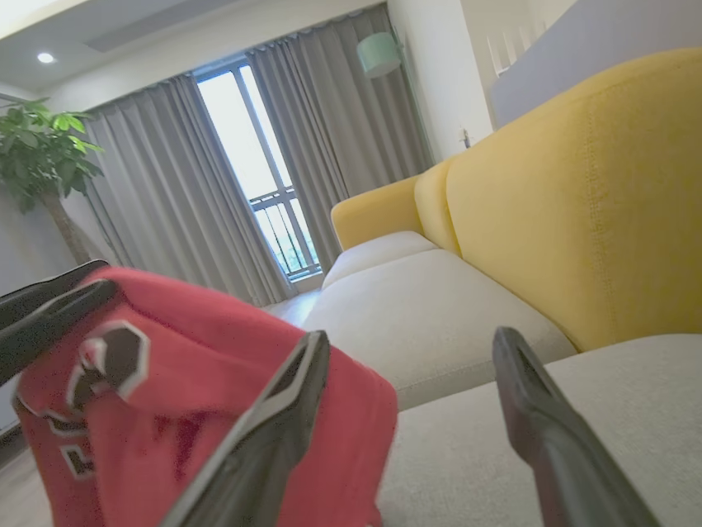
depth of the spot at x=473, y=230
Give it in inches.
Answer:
47.3
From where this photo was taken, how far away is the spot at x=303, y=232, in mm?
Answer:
3889
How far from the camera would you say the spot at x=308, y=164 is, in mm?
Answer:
3681
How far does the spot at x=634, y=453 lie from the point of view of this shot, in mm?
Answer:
256
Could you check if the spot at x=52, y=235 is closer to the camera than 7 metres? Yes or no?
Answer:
yes
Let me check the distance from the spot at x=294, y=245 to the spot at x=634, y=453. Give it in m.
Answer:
3.746
